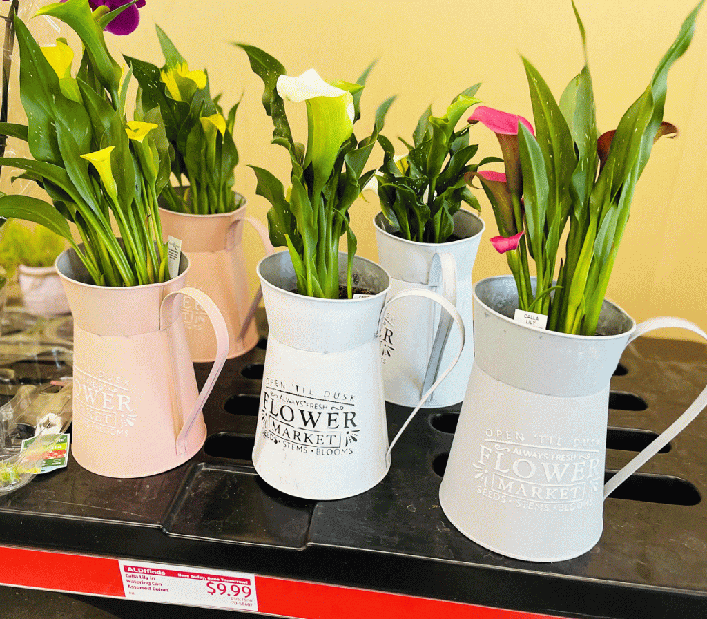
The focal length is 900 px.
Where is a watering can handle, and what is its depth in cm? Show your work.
Location: (219, 353)
Opposite edges: (183, 452), (201, 291)
Size in the image = sqrt((201 - 183)**2 + (452 - 291)**2) = 162 px
Actual size ~ 14.2 cm
Distance from the camera = focal length * actual size / size in the image = 900 * 14.2 / 162 = 78.9 cm
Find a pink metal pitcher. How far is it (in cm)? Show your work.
Location: (136, 374)
Opposite edges: (127, 287), (144, 474)
Size in the image = sqrt((144 - 127)**2 + (474 - 287)**2) = 188 px
Actual size ~ 16.8 cm
Distance from the camera = focal length * actual size / size in the image = 900 * 16.8 / 188 = 80.4 cm
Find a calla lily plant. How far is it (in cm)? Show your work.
Location: (314, 171)
Opposite edges: (310, 71), (322, 296)
Size in the image = sqrt((322 - 310)**2 + (296 - 71)**2) = 225 px
Actual size ~ 18.8 cm
Distance from the camera = focal length * actual size / size in the image = 900 * 18.8 / 225 = 75.2 cm
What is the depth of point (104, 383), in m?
0.797
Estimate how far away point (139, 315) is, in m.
0.782
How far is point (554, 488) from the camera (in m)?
0.732
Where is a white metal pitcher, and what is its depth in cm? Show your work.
Location: (326, 383)
Opposite edges: (318, 498), (342, 254)
Size in the image = sqrt((342 - 318)**2 + (498 - 254)**2) = 245 px
Actual size ~ 21.4 cm
Distance from the camera = focal length * actual size / size in the image = 900 * 21.4 / 245 = 78.6 cm
